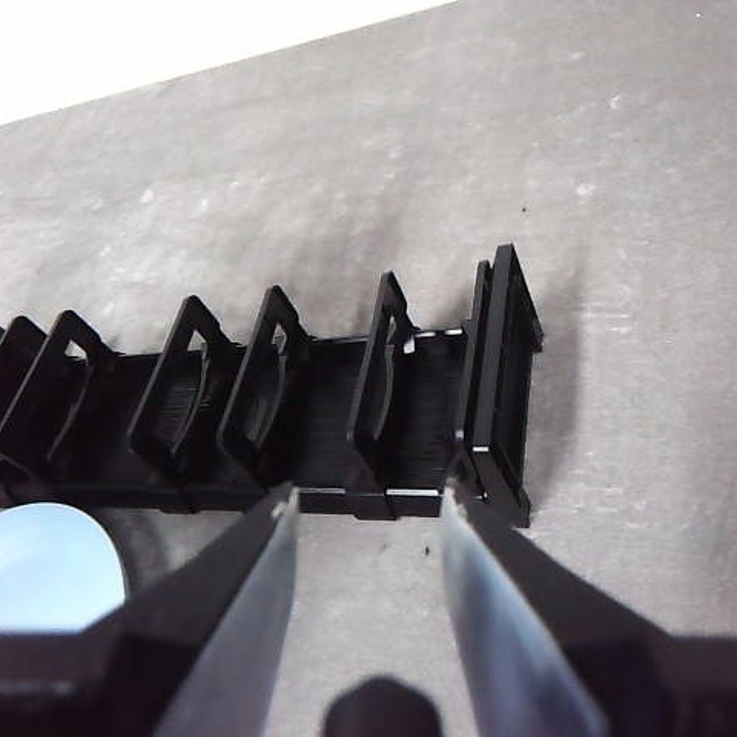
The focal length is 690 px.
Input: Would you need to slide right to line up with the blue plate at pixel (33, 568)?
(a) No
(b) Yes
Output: a
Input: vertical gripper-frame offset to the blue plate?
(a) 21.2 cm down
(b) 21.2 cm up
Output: a
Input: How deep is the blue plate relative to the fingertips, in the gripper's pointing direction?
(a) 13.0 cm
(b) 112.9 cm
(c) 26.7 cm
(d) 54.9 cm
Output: c
